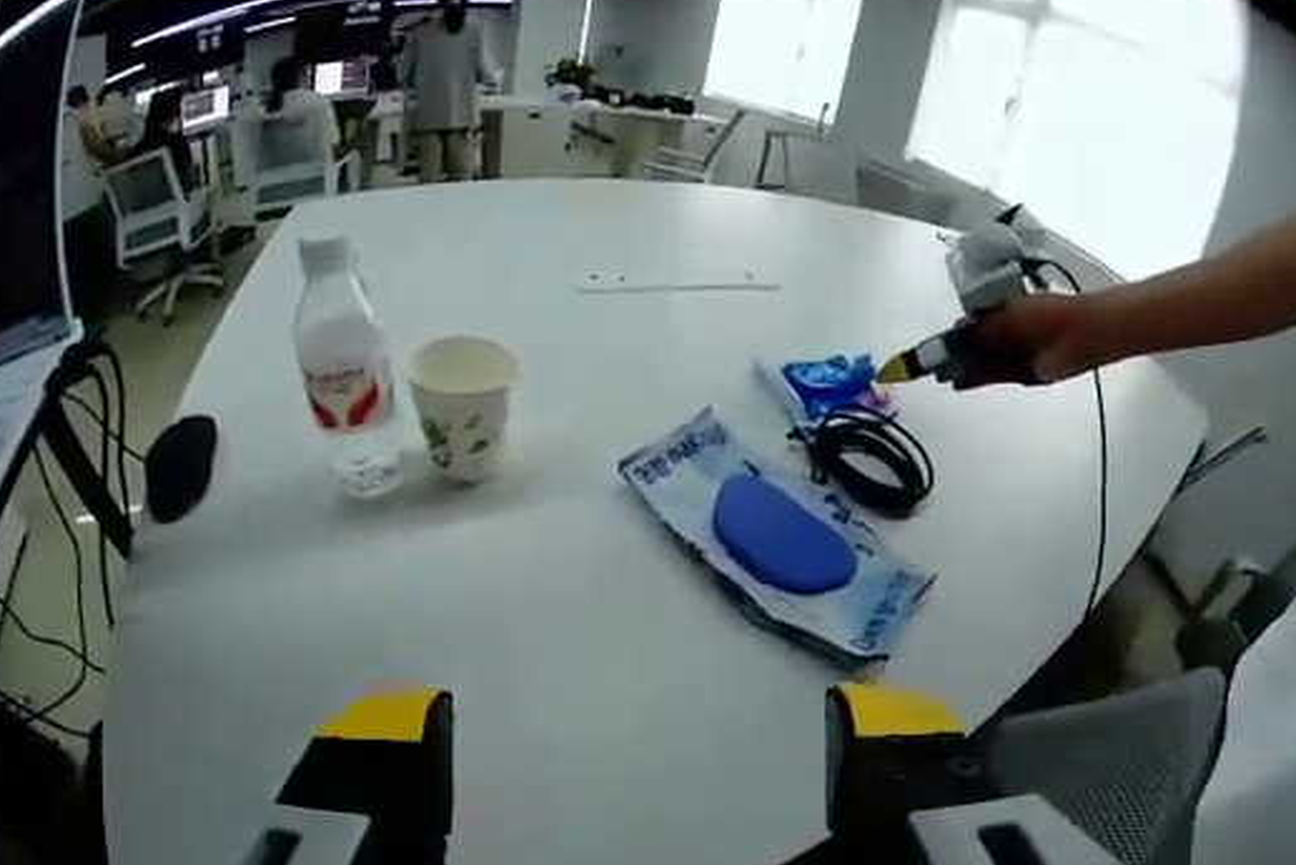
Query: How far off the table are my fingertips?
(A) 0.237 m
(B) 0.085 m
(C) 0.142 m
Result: C
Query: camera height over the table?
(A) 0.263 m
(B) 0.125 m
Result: A
